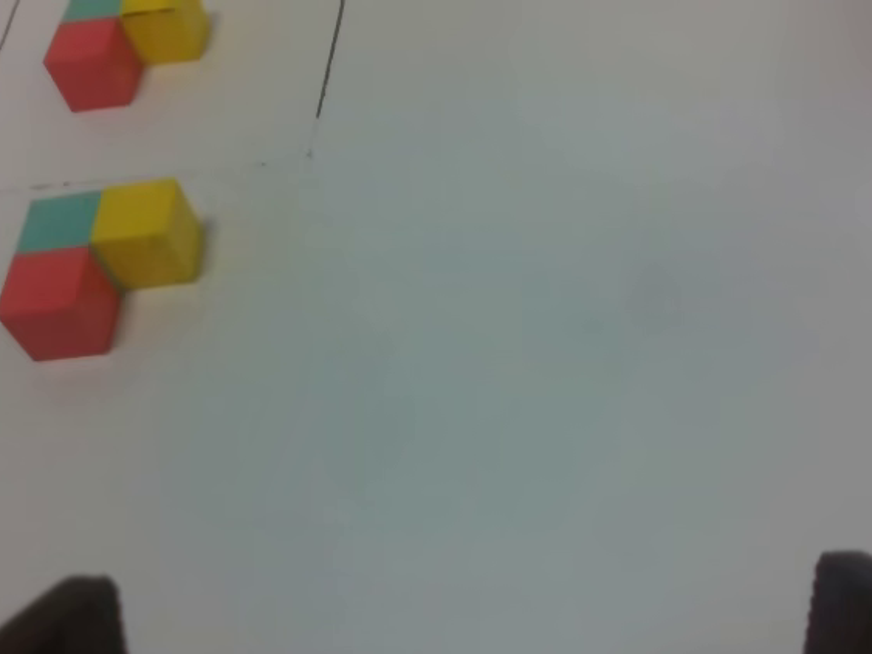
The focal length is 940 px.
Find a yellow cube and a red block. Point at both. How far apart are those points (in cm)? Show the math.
Yellow cube: at (146, 231), depth ~ 48.3 cm
Red block: at (59, 301), depth ~ 46.3 cm
Gap across the image ~ 5.2 cm
Depth gap = 48.3 - 46.3 = 2.0 cm
Distance = sqrt(gap across the image**2 + depth gap**2) = sqrt(5.2**2 + 2.0**2) = 5.6 cm
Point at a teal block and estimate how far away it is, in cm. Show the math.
Pixel: (59, 223)
Opposite edges: (23, 227), (95, 217)
Apparent size = sqrt((95 - 23)**2 + (227 - 217)**2) = 73 px
True size ~ 3.9 cm
Depth = focal length * true size / apparent size = 940 * 3.9 / 73 = 50.2 cm
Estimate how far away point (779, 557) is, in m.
0.37
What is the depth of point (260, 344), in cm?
47.4
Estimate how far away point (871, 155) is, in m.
0.49
